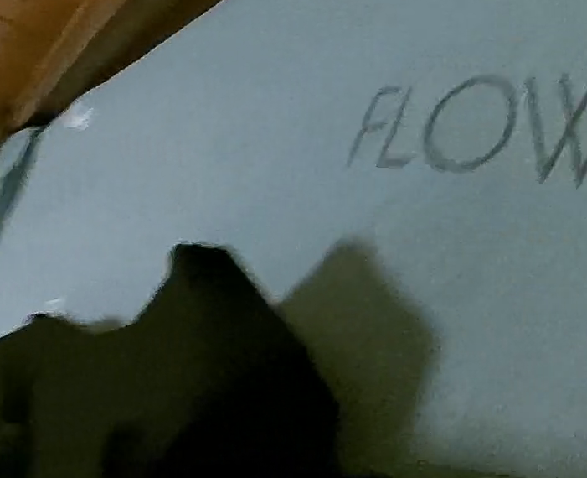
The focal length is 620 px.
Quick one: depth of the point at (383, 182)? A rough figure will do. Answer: 16 cm
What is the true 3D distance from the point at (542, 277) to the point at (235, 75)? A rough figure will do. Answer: 21 cm
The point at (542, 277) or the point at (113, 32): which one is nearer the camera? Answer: The point at (542, 277)
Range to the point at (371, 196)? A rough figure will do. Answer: 16 cm
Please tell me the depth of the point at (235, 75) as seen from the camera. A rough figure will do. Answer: 28 cm
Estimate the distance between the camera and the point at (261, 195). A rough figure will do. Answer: 22 cm
